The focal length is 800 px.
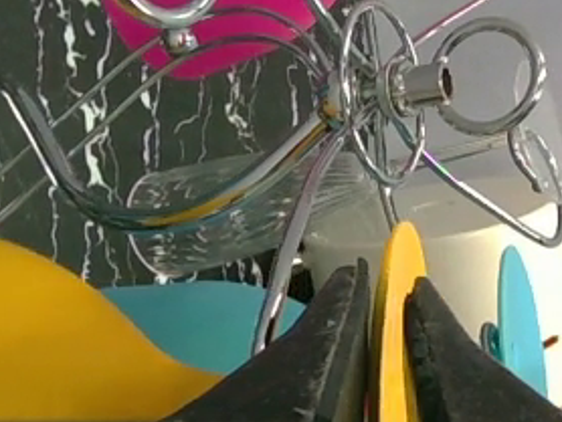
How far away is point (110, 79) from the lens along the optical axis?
0.582 m

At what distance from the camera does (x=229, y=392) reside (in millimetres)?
89

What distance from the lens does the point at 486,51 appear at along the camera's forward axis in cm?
86.4

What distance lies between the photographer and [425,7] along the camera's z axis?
90.5 centimetres

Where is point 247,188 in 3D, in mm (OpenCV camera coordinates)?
(-10, -7, 251)

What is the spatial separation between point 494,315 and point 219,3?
38.7cm

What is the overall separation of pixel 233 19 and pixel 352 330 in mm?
218

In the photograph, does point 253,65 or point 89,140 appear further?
point 253,65

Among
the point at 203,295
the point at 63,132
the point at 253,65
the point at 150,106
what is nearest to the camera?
the point at 203,295

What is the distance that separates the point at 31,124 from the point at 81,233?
9.50 inches

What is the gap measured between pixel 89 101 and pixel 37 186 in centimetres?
7.8

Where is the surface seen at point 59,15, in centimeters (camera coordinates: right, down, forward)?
(-14.6, -13.1, 54.7)

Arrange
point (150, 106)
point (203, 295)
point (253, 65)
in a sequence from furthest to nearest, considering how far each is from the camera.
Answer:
point (253, 65), point (150, 106), point (203, 295)

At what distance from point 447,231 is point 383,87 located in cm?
39.9

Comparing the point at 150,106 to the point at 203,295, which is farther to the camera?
the point at 150,106

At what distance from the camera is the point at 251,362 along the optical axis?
9.9 centimetres

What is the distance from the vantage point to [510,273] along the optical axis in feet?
0.832

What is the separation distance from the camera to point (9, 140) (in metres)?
0.513

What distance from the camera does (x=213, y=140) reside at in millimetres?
670

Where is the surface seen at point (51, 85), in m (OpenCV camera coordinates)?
(-0.148, -0.083, 0.540)

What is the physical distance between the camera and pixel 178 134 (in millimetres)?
638

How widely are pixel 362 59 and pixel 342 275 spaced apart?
10.6 centimetres

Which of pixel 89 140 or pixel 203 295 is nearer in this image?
pixel 203 295
